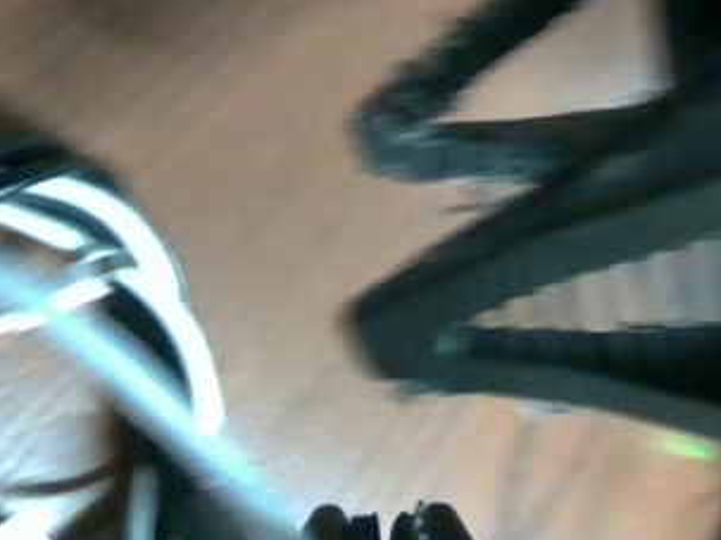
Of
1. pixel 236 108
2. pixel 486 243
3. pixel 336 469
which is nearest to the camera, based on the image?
pixel 486 243

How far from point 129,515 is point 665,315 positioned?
0.134m

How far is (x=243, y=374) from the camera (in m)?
0.206

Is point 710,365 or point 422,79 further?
point 422,79

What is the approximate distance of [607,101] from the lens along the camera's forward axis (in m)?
0.329

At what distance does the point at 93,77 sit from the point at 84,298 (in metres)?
0.051

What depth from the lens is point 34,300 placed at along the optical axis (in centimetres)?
16.9

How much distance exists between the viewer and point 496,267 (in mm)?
96

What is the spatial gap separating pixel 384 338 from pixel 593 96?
0.808 ft

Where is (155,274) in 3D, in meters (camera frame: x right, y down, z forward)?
(-0.049, 0.001, 0.188)

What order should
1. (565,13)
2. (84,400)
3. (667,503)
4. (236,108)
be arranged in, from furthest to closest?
1. (667,503)
2. (236,108)
3. (84,400)
4. (565,13)

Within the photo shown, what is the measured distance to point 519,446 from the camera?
0.935 ft

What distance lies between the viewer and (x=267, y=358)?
0.694 ft

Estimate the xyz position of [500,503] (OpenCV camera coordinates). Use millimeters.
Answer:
(51, 84, 277)

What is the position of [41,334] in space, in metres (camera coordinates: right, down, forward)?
(-0.070, 0.014, 0.172)

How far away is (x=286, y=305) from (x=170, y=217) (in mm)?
42

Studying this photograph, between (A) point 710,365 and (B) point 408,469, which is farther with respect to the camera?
(B) point 408,469

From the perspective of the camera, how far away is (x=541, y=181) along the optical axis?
0.095m

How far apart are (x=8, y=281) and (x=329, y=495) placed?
0.109 meters

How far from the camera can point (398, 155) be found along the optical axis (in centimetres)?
15.8

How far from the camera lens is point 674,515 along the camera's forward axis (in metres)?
0.364

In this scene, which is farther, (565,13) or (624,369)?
(565,13)

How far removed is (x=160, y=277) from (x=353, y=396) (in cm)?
7.2
